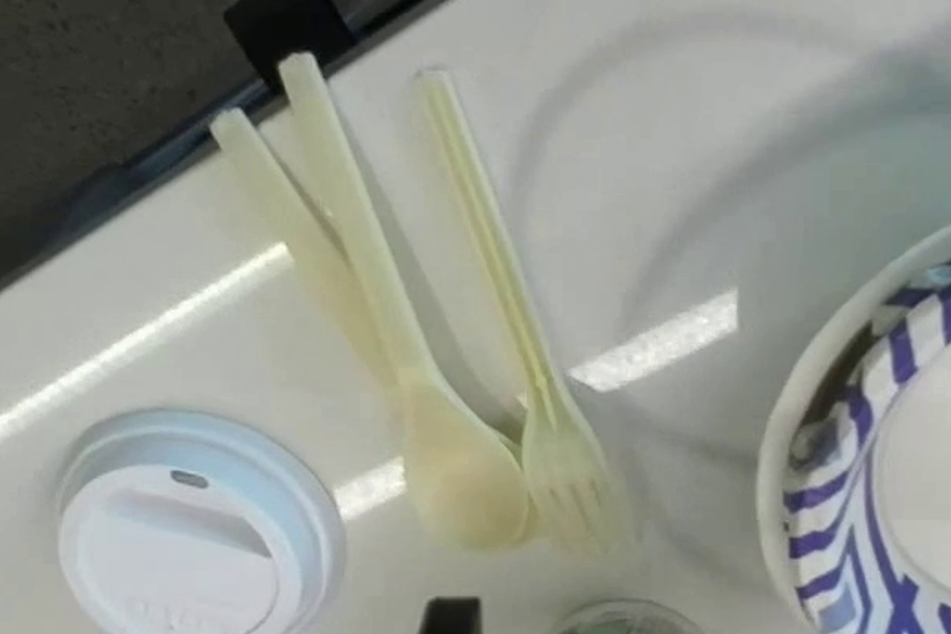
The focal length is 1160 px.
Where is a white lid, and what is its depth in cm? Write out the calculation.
Pixel: (200, 538)
Edge pixels: (57, 537), (343, 537)
Apparent size = 343 − 57 = 286 px
Real size ≈ 8.7 cm
Distance = focal length × real size ÷ apparent size = 1160 × 8.7 ÷ 286 = 35.3 cm
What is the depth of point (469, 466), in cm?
34.2
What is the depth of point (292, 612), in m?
0.372
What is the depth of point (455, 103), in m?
0.298
